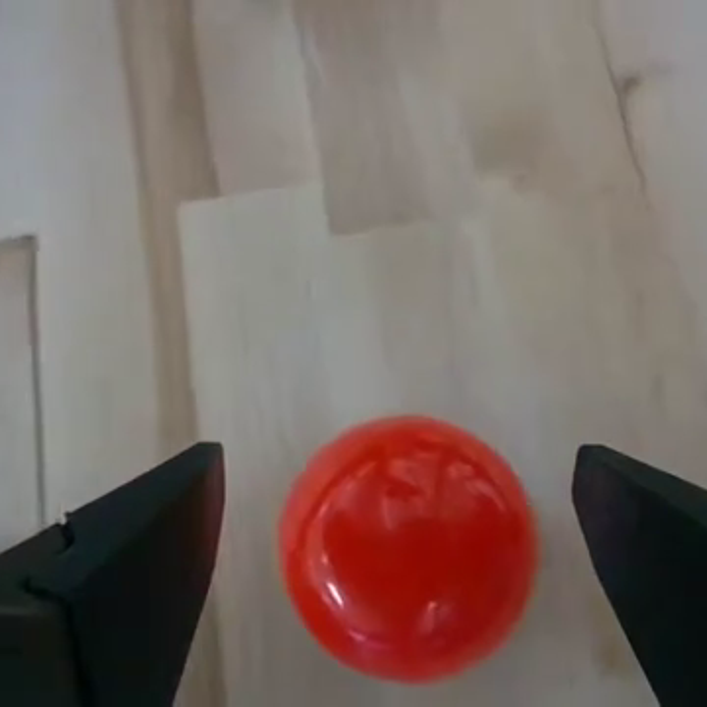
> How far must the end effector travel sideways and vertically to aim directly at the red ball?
0.2 cm right, then 1.8 cm down
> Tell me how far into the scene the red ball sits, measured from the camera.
12.3 cm
